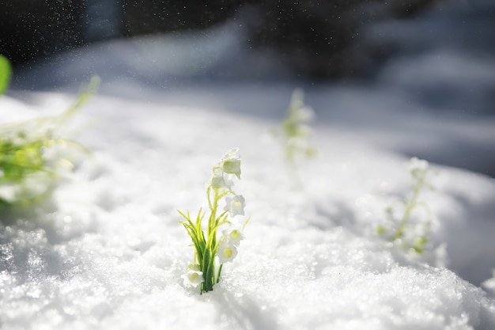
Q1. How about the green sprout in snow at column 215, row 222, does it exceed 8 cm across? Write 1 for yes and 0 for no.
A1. 0

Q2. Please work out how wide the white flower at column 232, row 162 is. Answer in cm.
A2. 1.3 cm

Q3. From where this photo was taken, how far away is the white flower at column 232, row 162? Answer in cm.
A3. 53.3 cm

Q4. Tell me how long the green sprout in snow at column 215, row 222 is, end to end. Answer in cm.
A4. 10.9 cm

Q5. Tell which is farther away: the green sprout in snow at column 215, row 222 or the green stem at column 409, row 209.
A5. the green stem

